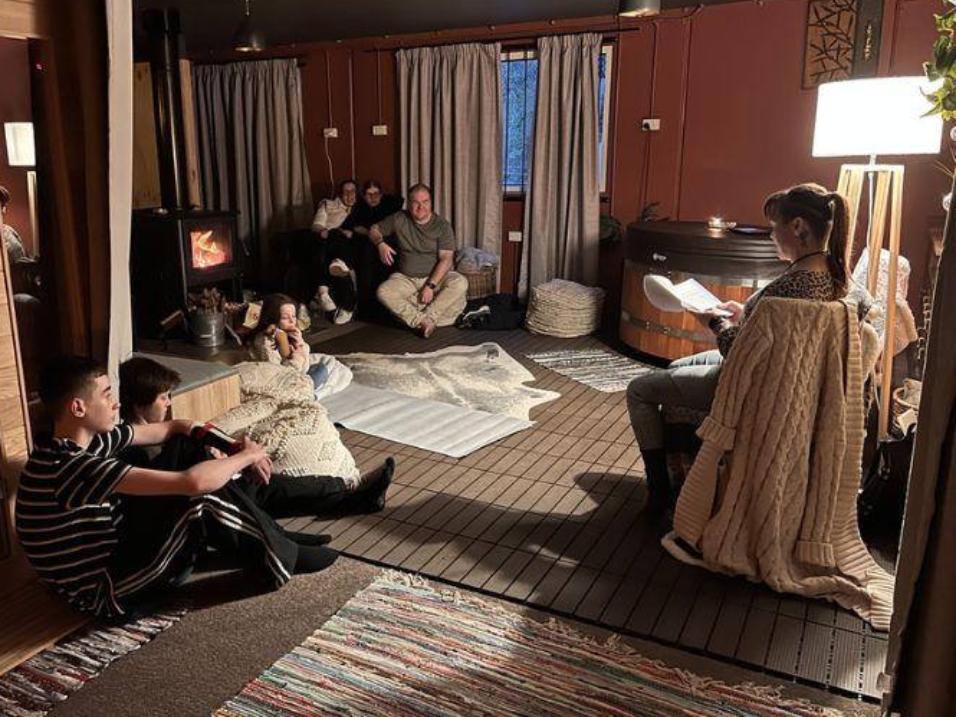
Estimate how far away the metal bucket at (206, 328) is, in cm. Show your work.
Edges: (208, 310), (208, 347)
Real span: about 23.3 cm
Span in pixels = 347 - 310 = 37 px
Focal length: about 820 px
Depth = focal length * real span / span in pixels = 820 * 23.3 / 37 = 516.4 cm
